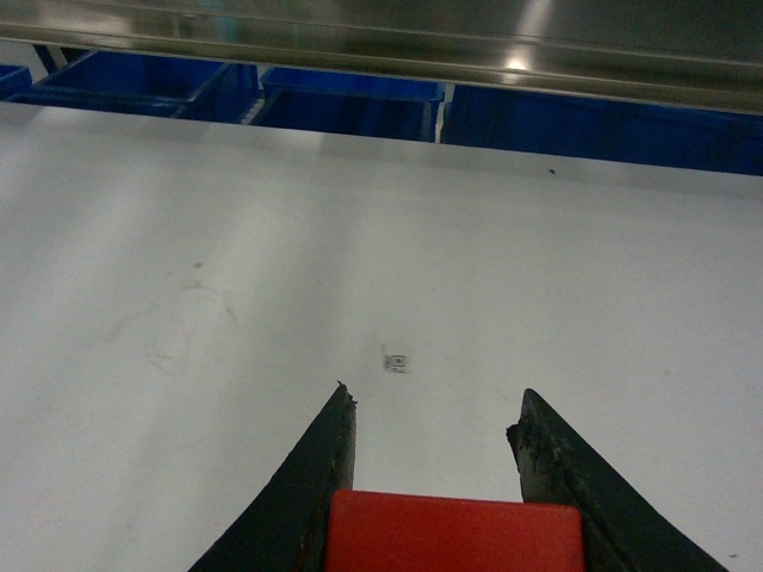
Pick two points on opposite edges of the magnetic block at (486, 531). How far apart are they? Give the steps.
Physical size ≈ 3.6 cm
Endpoints: (328, 531), (581, 531)
Apparent size = 581 - 328 = 253 px
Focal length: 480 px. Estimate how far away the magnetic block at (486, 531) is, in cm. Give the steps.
Depth = focal length × physical size / apparent size = 480 × 3.6 / 253 = 6.8 cm
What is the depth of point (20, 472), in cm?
25.1
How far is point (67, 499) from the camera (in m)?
0.24
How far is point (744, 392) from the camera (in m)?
0.30
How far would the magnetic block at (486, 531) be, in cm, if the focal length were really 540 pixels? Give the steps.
Depth = focal length × physical size / apparent size = 540 × 3.6 / 253 = 7.7 cm
